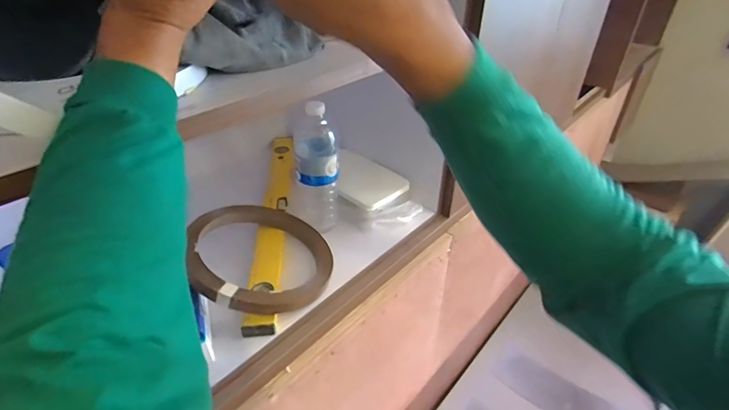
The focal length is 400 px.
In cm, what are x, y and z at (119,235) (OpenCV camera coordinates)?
(-15.2, 1.9, 25.0)

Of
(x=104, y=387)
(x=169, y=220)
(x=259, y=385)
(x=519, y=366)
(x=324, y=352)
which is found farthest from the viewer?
(x=519, y=366)

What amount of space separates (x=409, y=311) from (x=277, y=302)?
13.90 inches

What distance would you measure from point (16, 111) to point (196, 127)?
0.665 metres

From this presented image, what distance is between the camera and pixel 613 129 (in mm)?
1699

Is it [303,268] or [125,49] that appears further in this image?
[303,268]

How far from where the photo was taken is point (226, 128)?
96.1 centimetres

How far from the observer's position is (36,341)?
20.5cm

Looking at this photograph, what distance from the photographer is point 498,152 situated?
262mm

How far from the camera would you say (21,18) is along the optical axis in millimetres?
367

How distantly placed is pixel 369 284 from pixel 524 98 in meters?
0.510

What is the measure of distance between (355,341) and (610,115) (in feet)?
4.867

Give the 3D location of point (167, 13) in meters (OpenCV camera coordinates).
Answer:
(-0.150, -0.146, 0.306)

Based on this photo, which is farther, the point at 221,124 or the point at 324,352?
the point at 221,124

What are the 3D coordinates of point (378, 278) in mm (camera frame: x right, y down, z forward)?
(26, 133, 732)

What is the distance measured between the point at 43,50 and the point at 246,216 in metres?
0.386

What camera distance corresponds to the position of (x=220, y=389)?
536 mm

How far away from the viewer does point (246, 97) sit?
97.0 centimetres

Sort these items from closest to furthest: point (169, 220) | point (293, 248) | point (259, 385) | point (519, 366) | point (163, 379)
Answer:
1. point (163, 379)
2. point (169, 220)
3. point (259, 385)
4. point (293, 248)
5. point (519, 366)

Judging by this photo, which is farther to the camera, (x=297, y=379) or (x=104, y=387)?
(x=297, y=379)

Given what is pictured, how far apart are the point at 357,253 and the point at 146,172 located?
0.482 m

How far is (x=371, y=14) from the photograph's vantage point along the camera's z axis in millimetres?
210

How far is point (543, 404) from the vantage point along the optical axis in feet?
4.551
